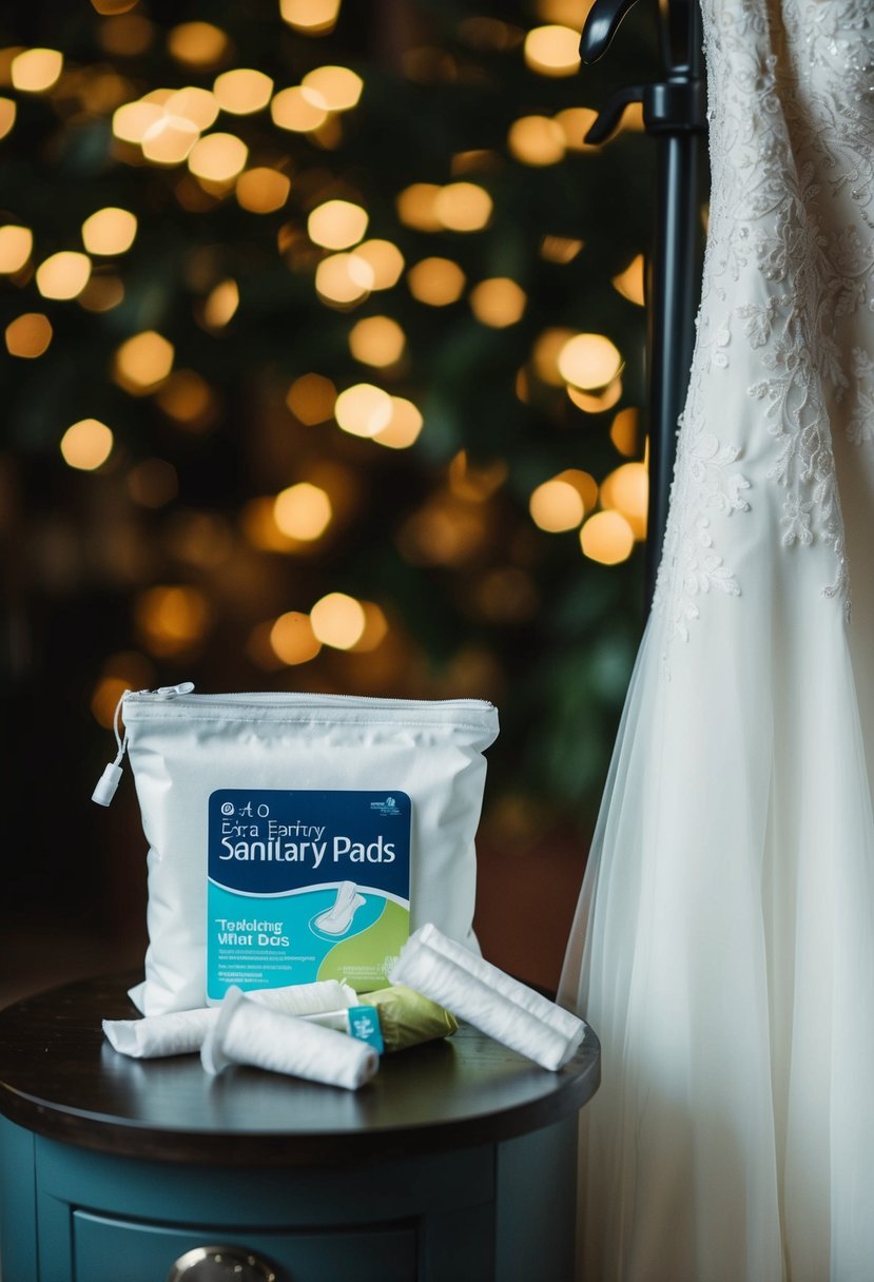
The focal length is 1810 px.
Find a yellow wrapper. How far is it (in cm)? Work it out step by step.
Location: (408, 1016)
Edges: (357, 998), (452, 1032)
Size in the image = √((452 − 357)² + (1032 − 998)²) = 101 px
Actual size ≈ 5.1 cm
Depth = focal length × actual size ÷ size in the image = 1810 × 5.1 ÷ 101 = 91.4 cm
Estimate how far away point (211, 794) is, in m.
0.958
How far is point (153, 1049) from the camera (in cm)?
89.9
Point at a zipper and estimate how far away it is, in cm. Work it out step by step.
Location: (260, 696)
Edges: (118, 739), (491, 704)
Size in the image = √((491 − 118)² + (739 − 704)²) = 375 px
Actual size ≈ 20.3 cm
Depth = focal length × actual size ÷ size in the image = 1810 × 20.3 ÷ 375 = 98.0 cm
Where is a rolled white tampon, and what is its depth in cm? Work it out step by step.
Location: (202, 1018)
Edges: (111, 1044), (354, 990)
Size in the image = √((354 − 111)² + (1044 − 990)²) = 249 px
Actual size ≈ 12.5 cm
Depth = focal length × actual size ÷ size in the image = 1810 × 12.5 ÷ 249 = 90.9 cm
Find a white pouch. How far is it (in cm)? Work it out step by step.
Location: (297, 834)
Edges: (152, 872), (482, 788)
Size in the image = √((482 − 152)² + (872 − 788)²) = 341 px
Actual size ≈ 18.1 cm
Depth = focal length × actual size ÷ size in the image = 1810 × 18.1 ÷ 341 = 96.1 cm
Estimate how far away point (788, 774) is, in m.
0.958
